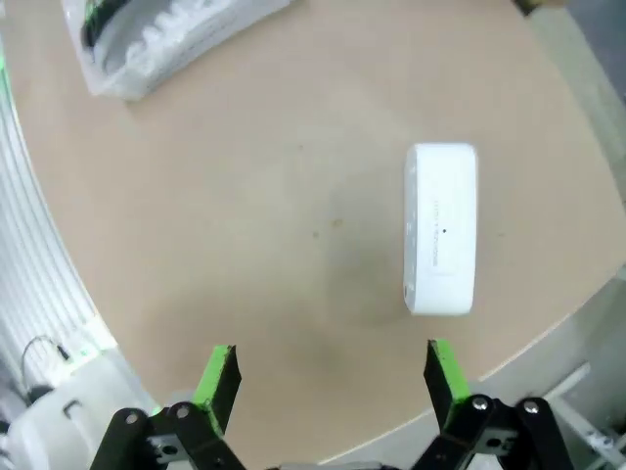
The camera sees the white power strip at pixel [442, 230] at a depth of 25 centimeters.
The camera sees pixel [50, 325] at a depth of 52 centimeters.
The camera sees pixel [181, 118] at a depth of 33 centimeters.
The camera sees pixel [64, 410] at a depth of 33 centimeters.
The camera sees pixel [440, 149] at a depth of 25 centimeters.
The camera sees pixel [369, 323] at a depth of 33 centimeters.
